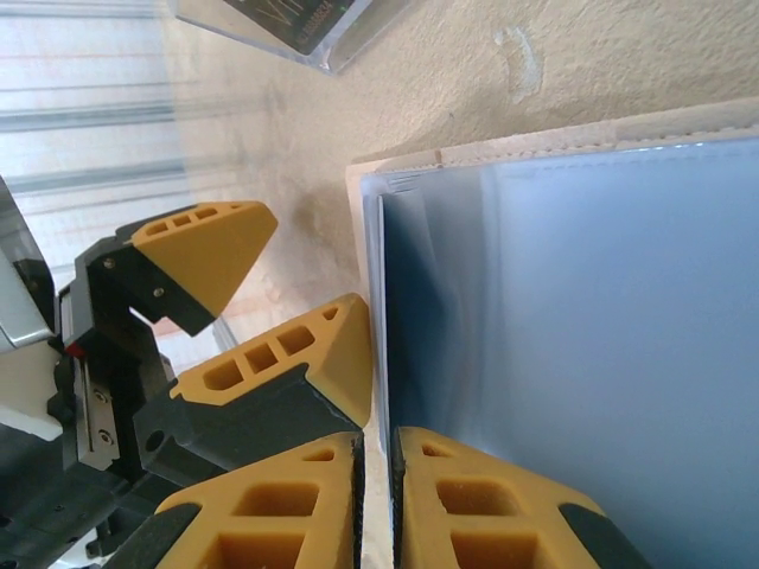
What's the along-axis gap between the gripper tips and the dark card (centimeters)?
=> Roughly 7.7 cm.
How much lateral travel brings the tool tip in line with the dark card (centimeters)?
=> Left by 2.2 cm.
